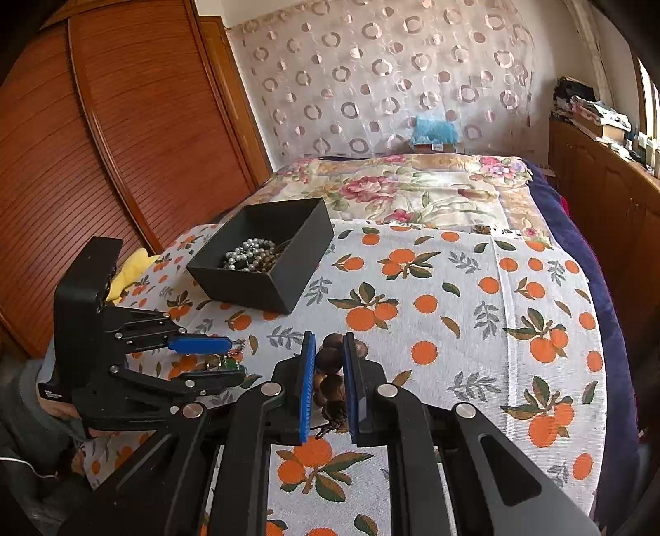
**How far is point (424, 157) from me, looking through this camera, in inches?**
44.7 inches

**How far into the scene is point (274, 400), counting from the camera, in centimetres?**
7.4 centimetres

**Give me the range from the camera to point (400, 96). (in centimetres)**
147.6 centimetres

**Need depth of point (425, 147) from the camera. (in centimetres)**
152.9 centimetres

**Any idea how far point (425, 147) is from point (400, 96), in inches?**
17.9 inches

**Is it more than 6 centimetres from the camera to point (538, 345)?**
yes

